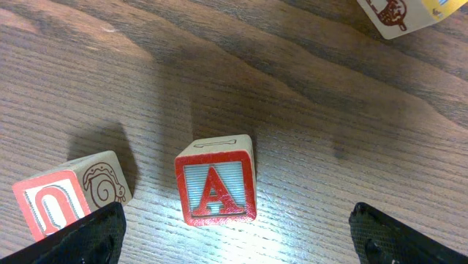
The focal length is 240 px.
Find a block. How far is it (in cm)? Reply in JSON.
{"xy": [215, 167], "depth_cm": 9.1}
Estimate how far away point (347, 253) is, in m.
0.127
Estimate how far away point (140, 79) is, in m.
0.118
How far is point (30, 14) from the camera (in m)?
0.116
